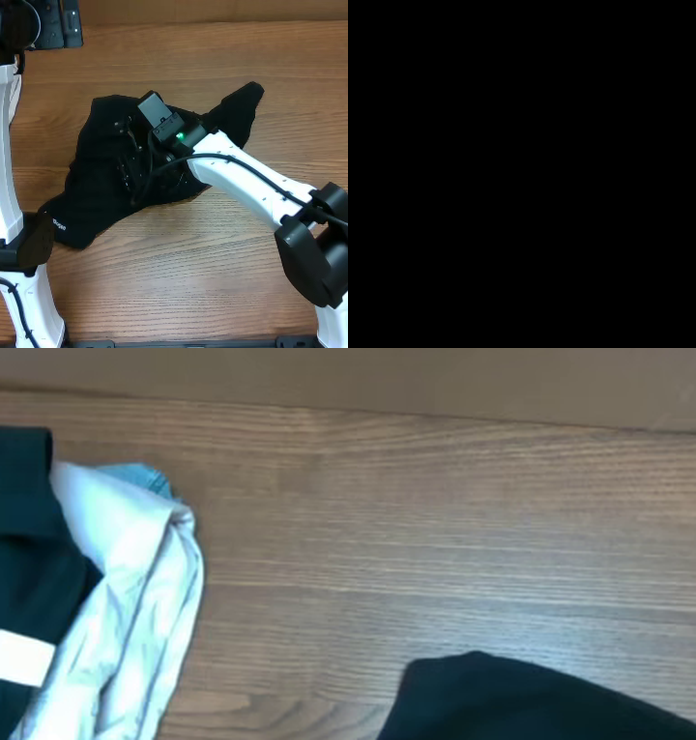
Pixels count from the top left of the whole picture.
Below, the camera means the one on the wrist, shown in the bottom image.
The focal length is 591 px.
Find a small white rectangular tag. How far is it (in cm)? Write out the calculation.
Pixel: (18, 655)
Endpoints: (11, 681), (24, 636)
Size in the image = √((24 − 11)² + (681 − 636)²) = 47 px
Actual size ≈ 2.7 cm
Depth = focal length × actual size ÷ size in the image = 591 × 2.7 ÷ 47 = 34.0 cm
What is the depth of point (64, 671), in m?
0.37
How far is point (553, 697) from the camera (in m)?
0.45
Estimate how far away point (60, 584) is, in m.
0.37
